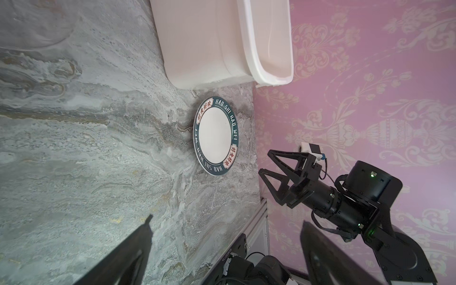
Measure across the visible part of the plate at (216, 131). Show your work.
Physical span ≈ 17.9 cm
Edges: (215, 96), (215, 175)
Span in the image = 175 - 96 = 79 px
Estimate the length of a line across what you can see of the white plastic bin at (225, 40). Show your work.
Physical span ≈ 26.3 cm
Edges: (160, 44), (291, 44)
Span in the image = 291 - 160 = 131 px
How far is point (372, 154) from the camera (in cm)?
48.8
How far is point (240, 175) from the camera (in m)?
0.516
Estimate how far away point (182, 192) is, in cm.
31.9
